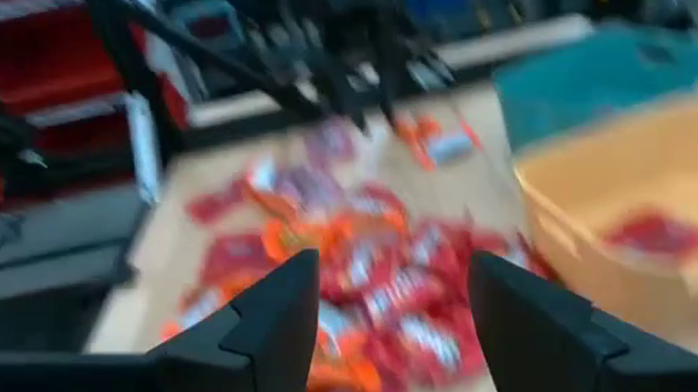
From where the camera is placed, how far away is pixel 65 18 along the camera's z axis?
63.24 inches

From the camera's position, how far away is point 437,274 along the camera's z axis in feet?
1.158

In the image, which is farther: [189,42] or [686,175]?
[189,42]

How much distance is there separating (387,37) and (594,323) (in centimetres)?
39.1

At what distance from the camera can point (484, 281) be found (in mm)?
95

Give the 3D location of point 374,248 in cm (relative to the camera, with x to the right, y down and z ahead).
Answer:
(2.2, 4.7, 39.1)

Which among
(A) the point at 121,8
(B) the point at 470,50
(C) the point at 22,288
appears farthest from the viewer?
(C) the point at 22,288

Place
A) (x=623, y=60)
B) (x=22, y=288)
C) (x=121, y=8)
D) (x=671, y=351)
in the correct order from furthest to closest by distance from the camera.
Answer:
(x=22, y=288)
(x=121, y=8)
(x=623, y=60)
(x=671, y=351)

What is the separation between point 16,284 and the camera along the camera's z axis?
196.1 cm

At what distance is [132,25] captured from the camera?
1.934ft

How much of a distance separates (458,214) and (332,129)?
271 millimetres

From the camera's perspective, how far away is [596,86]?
1.823 ft

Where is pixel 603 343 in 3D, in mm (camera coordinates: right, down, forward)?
(36, 21, 63)

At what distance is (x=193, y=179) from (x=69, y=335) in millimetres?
257

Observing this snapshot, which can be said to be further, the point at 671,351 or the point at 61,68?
the point at 61,68

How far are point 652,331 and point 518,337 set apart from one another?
0.287 m

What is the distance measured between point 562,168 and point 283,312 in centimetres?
35.6

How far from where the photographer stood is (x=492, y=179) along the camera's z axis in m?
0.475

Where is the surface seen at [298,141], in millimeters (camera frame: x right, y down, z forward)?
(-74, -79, 646)

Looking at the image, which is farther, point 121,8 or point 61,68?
point 61,68

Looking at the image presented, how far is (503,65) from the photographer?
682mm

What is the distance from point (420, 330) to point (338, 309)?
0.073m

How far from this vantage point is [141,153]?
0.608 meters
